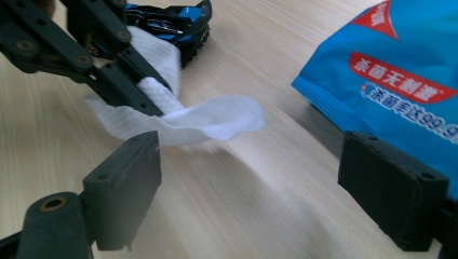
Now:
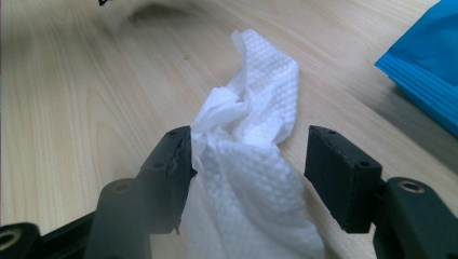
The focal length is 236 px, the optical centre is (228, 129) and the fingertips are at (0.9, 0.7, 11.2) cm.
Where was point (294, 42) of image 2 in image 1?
[238, 64]
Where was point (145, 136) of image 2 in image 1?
[105, 149]
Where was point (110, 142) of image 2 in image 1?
[74, 156]
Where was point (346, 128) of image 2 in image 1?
[272, 136]
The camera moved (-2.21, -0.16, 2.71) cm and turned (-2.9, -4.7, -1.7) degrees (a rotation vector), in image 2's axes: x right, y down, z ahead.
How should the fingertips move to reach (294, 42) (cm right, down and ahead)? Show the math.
Same point in image 1: (238, 64)
Lens distortion: small
With the camera's turn undone = (238, 64) rotated by (2.9, 4.7, 1.7) degrees = (260, 51)
Shift in x = 260 - 294 = -34 px
Pixels from centre = 260 - 228 = 32 px
Depth = (focal length · move right - pixels from centre · move ahead) / shift = (236 · (-2.21) - 32 · 2.71) / (-34) = (-521.56 - 86.72) / (-34) = -608.28 / (-34) = 17.9 cm
Right of the camera = (x - centre x) · depth / focal length = (294 - 228) · 17.9 / 236 = 5.0 cm
Down from the camera = (y - centre y) · depth / focal length = (42 - 129) · 17.9 / 236 = -6.6 cm
From the fingertips = (right, down, depth) - fingertips = (5.0, -6.6, 17.9) - (0.9, 0.7, 11.2) = (4.1, -7.3, 6.7) cm
Is that point where the fingertips would close? no
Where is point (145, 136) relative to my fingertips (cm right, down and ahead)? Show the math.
Same point in image 1: (105, 149)
Lens distortion: small
With the camera's turn undone = (105, 149) rotated by (2.9, 4.7, 1.7) degrees = (129, 133)
Shift in x = 129 - 145 = -16 px
Pixels from centre = 129 - 228 = -99 px
Depth = (focal length · move right - pixels from centre · move ahead) / shift = (236 · (-2.21) - (-99) · 2.71) / (-16) = (-521.56 - (-268.29)) / (-16) = -253.27 / (-16) = 15.8 cm
Right of the camera = (x - centre x) · depth / focal length = (145 - 228) · 15.8 / 236 = -5.6 cm
Down from the camera = (y - centre y) · depth / focal length = (136 - 129) · 15.8 / 236 = 0.5 cm
From the fingertips = (right, down, depth) - fingertips = (-5.6, 0.5, 15.8) - (0.9, 0.7, 11.2) = (-6.5, -0.2, 4.6) cm
Is that point where the fingertips would close? no
